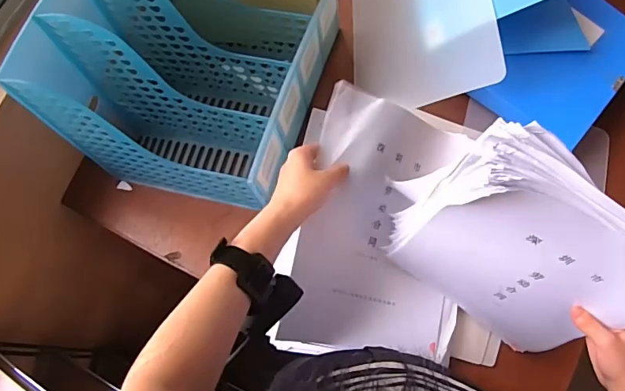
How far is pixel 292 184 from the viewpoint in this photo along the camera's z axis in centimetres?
48.1

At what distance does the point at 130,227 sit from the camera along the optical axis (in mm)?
689

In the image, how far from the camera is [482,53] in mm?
578

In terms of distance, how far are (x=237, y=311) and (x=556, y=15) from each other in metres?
0.631

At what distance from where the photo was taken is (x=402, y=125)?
60.1 cm

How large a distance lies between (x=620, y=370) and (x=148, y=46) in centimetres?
69.3

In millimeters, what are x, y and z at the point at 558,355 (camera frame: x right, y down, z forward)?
(317, 204, 546)

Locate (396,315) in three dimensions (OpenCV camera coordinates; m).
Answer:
(0.102, 0.145, 0.571)

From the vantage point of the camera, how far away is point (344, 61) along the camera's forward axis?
0.721 meters

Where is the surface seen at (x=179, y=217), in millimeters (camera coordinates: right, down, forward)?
(-194, 27, 687)

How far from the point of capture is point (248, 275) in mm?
421

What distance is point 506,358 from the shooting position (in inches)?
21.86

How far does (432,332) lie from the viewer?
556 millimetres

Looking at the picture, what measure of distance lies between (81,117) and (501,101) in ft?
1.747

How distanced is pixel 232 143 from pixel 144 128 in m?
0.147

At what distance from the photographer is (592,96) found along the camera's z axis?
0.600 metres
